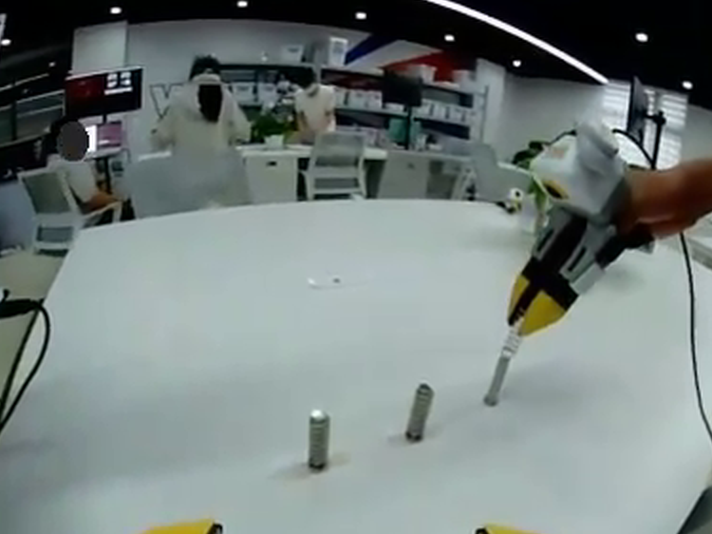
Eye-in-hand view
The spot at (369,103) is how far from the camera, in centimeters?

Approximately 572.8 centimeters.

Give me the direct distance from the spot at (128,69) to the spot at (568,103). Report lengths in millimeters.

About 6405 millimeters, straight-line.

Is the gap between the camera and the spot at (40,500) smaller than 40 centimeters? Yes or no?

Yes.

